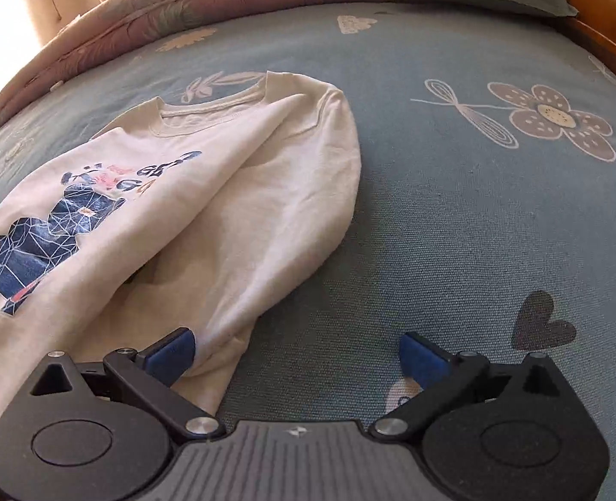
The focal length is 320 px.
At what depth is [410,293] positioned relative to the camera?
157 millimetres

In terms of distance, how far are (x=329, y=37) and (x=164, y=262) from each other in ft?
1.39

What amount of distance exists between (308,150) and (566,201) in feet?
0.64

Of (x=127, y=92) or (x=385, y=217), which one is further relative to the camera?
(x=127, y=92)

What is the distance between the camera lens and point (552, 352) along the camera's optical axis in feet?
0.40

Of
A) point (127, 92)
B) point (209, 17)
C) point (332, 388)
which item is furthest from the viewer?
point (209, 17)

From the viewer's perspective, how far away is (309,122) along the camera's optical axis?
0.806ft

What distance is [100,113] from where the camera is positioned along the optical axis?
0.40 meters

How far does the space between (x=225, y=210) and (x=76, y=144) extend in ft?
1.20

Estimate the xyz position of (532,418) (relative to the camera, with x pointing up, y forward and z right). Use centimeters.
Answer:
(-3.5, 4.9, 4.8)

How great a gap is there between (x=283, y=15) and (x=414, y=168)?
59.4 centimetres

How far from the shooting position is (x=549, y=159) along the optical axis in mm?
201

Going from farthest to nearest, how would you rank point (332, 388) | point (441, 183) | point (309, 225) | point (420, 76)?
1. point (420, 76)
2. point (441, 183)
3. point (309, 225)
4. point (332, 388)

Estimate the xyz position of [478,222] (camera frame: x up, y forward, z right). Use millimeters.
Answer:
(18, 176, 105)

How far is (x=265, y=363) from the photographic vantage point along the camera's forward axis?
148 millimetres

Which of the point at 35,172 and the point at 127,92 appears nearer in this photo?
the point at 35,172

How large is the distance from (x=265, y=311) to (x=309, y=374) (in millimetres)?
41

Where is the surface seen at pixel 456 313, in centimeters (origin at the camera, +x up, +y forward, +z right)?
(-3.1, 14.6, 7.5)

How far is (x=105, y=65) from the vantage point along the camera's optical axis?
67.9cm

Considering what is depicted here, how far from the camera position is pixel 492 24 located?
1.385 feet

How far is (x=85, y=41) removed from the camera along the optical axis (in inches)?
26.44

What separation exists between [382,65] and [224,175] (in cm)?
25.4
